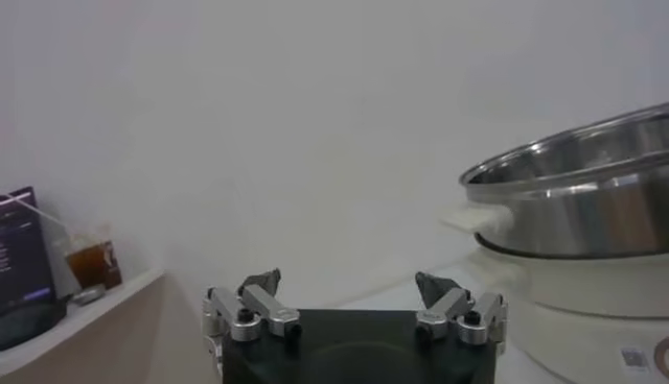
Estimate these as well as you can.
Q1. Need depth of the surface at x=278, y=150 from the camera. Answer in a sentence.
A1. From where the picture was taken, the surface at x=278, y=150 is about 70.4 centimeters away.

Q2. What distance separates the surface at x=181, y=134 from the camera? Answer in a sentence.
A2. Seen from the camera, the surface at x=181, y=134 lies at a depth of 70.1 centimeters.

Q3. Under 30 centimeters from the camera, the surface at x=151, y=246?
A3. Nope.

Q4. Is the surface at x=484, y=141 at less than 30 centimeters from the camera?
A4. Nope.

Q5. So how far away from us is the surface at x=278, y=221 in this picture? Answer in a sentence.
A5. The surface at x=278, y=221 appears at a camera distance of 72.3 centimeters.

Q6. How far from the surface at x=484, y=141 is the surface at x=62, y=293? Answer in a sentence.
A6. A string stretched from the surface at x=62, y=293 to the surface at x=484, y=141 would measure 92.8 centimeters.

Q7. Camera distance of the surface at x=62, y=293? Answer in a sentence.
A7. From the viewpoint of this photo, the surface at x=62, y=293 is 70.8 centimeters away.

